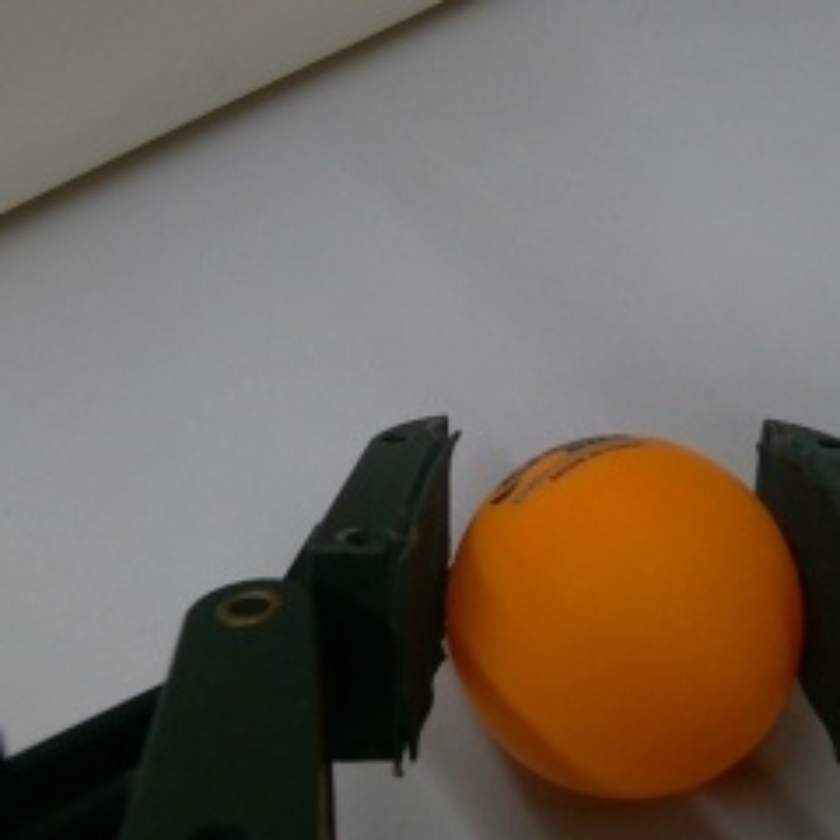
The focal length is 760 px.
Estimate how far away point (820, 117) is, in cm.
17.2
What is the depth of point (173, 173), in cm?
17.5
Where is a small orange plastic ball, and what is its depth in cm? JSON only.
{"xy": [628, 610], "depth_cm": 7.0}
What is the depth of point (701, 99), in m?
0.178
